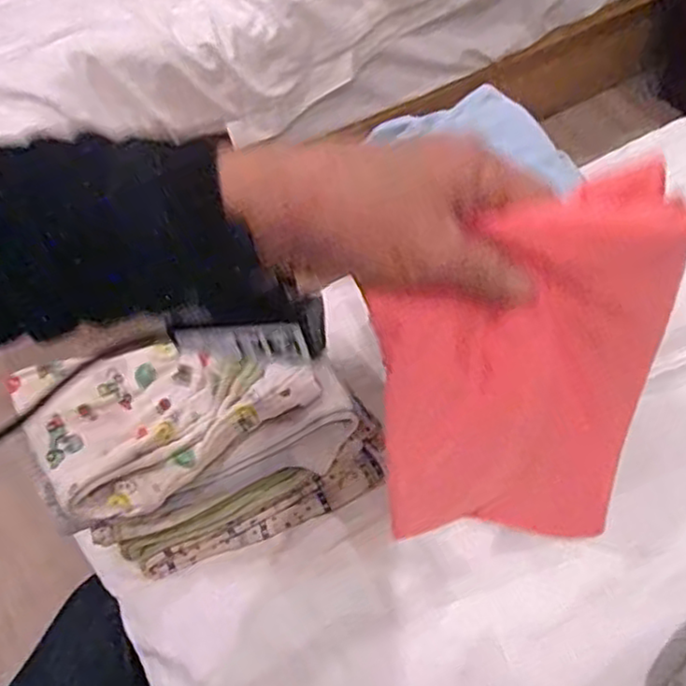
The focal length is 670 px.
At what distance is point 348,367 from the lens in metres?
0.783

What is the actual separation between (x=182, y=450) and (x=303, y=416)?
10.9 centimetres

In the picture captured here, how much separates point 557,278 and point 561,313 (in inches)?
0.80

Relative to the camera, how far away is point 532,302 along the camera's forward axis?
321mm

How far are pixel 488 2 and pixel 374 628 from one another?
50.17 inches

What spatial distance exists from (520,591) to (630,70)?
156.7 cm

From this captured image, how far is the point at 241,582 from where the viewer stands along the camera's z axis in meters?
0.615

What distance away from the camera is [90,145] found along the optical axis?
0.978 feet

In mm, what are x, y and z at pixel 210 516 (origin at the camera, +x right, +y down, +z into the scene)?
(-124, 170, 634)

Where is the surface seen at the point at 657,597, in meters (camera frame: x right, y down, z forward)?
(0.294, 0.237, 0.559)

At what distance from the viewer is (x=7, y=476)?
1209 mm

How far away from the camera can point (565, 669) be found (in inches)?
20.30

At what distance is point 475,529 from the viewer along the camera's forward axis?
0.617 m

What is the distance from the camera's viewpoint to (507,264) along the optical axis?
0.306m

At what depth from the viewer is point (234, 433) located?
1.997 ft

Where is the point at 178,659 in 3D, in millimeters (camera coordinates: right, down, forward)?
(-150, 290, 580)
